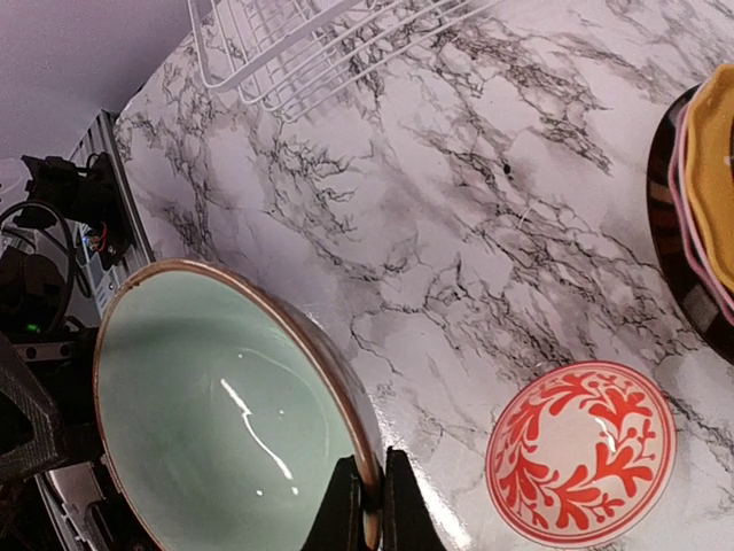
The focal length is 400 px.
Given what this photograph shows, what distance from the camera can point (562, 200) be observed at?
0.258 m

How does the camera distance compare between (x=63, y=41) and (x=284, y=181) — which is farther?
(x=63, y=41)

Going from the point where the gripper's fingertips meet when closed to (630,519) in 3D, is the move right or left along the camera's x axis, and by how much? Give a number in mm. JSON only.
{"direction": "right", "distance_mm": 156}

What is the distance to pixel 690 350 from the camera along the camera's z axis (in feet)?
0.670

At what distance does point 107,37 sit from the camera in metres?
0.465

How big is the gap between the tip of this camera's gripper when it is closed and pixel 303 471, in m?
0.047

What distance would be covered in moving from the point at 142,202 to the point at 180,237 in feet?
0.336

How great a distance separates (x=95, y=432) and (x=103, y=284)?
37.2 centimetres

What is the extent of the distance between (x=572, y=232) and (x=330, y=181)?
20.2 centimetres

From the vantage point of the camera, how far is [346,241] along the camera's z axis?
0.322 metres

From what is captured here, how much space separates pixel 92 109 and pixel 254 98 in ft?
1.310

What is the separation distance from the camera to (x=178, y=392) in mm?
139

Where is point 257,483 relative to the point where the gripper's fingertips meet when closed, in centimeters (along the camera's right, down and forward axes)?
(-4.1, 2.9, 3.9)

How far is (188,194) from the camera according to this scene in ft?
1.350

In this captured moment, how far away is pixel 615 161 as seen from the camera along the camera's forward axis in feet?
0.802

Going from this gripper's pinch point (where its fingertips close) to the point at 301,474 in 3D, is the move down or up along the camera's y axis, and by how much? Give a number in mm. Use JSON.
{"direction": "down", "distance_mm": 22}

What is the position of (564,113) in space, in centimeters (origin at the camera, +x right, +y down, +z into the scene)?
(16.2, -12.5, 26.4)

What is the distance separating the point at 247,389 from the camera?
14.0cm

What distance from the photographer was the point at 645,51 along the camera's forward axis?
0.239 metres

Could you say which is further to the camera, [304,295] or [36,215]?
[36,215]

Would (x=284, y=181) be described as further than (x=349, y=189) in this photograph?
Yes

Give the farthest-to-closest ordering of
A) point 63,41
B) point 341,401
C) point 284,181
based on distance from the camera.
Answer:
point 63,41
point 284,181
point 341,401

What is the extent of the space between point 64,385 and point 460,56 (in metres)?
0.376

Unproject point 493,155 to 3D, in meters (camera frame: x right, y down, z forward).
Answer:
(0.104, -0.090, 0.284)

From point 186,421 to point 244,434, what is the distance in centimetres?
2.5

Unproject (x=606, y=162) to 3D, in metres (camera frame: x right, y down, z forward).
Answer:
(0.185, -0.082, 0.248)

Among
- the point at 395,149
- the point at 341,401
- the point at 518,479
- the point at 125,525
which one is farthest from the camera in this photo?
the point at 395,149
